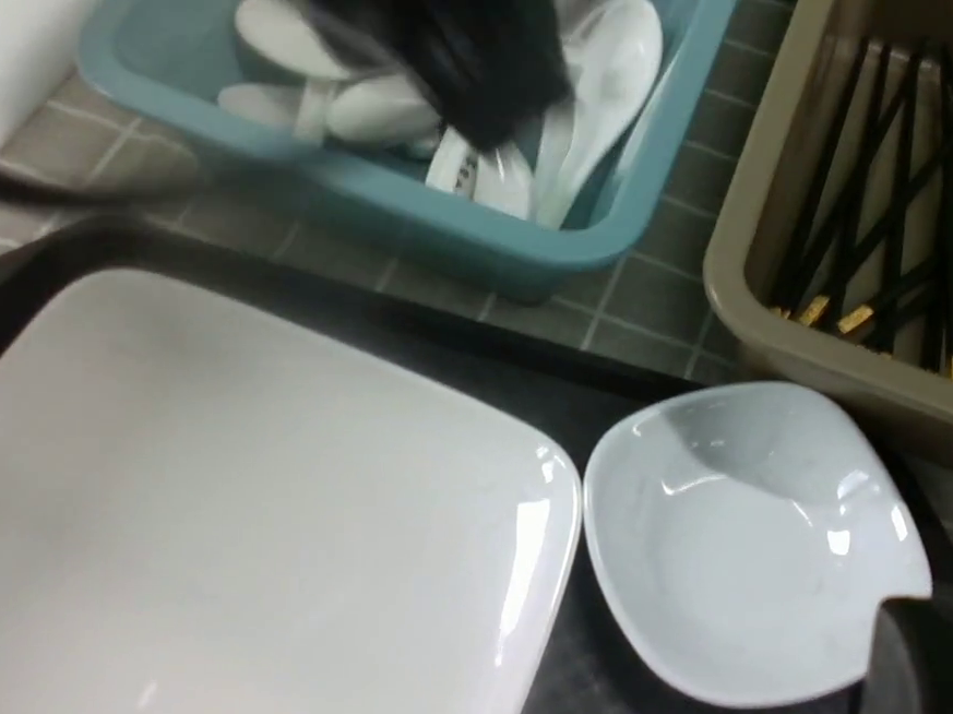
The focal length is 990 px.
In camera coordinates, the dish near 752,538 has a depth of forty-one centimetres.
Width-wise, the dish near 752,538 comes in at twelve centimetres.
